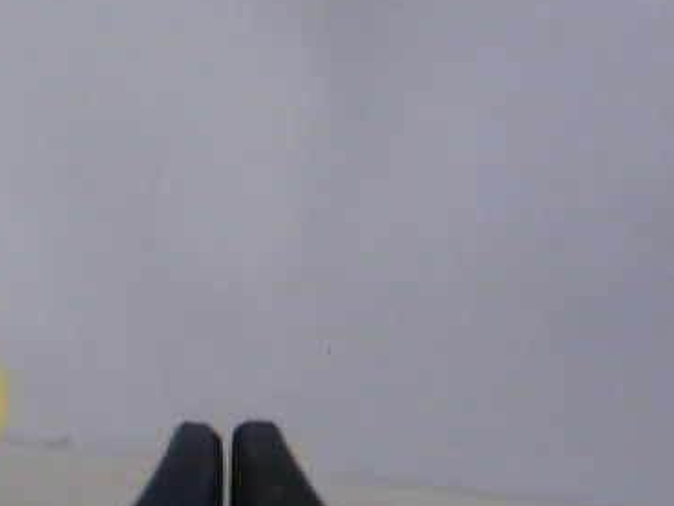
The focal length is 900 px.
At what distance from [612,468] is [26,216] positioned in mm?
472

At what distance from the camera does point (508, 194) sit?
64.7cm

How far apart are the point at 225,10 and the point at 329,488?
1.172 ft

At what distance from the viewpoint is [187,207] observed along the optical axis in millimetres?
652

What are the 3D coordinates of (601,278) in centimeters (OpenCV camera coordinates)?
(18.4, 1.8, 66.0)

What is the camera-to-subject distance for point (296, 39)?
623 millimetres

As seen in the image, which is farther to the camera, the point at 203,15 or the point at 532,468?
the point at 532,468

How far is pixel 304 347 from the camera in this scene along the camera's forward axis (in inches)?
26.62

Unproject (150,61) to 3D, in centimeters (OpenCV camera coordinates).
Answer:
(-13.2, -13.6, 62.8)

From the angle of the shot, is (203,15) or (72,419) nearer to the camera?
(203,15)

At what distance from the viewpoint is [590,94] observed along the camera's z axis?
2.067 feet

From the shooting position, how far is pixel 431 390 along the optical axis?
26.86 inches

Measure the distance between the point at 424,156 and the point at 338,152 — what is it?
6.0cm

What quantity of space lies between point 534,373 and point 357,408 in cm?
13.1

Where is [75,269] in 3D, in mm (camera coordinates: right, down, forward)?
(-197, 13, 664)

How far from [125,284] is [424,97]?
10.14 inches

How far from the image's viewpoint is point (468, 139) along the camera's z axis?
638mm

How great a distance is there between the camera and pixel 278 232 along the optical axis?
25.81 inches

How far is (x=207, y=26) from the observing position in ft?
2.04

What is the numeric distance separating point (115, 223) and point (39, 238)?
6.1 centimetres
